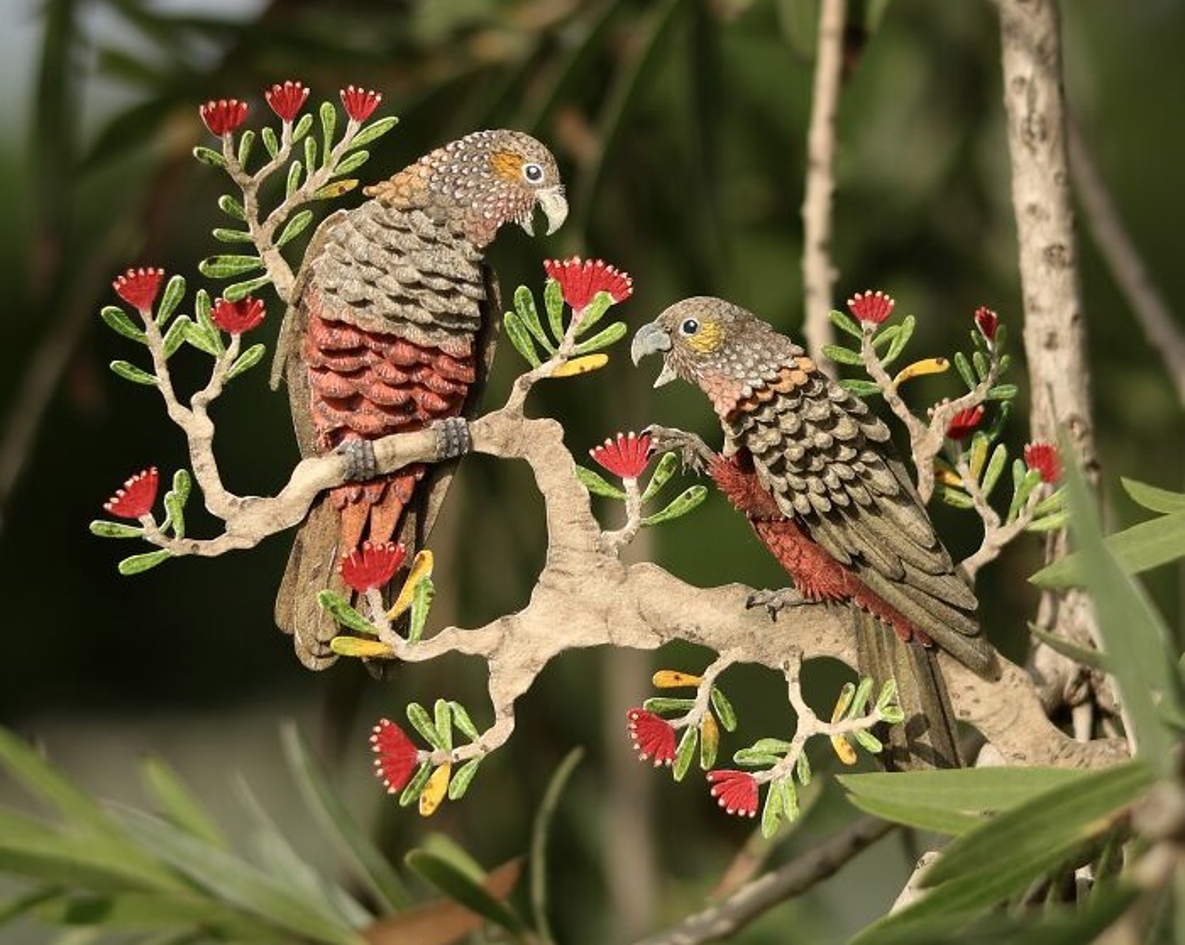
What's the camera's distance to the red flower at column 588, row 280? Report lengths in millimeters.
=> 241 mm
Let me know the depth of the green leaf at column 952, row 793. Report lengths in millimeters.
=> 232 mm
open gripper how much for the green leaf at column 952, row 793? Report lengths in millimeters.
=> 6 mm
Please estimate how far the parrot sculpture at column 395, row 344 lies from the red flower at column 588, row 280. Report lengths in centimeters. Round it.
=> 2 cm
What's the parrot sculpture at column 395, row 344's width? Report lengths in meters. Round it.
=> 0.02 m
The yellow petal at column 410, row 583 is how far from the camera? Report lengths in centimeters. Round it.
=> 24 cm
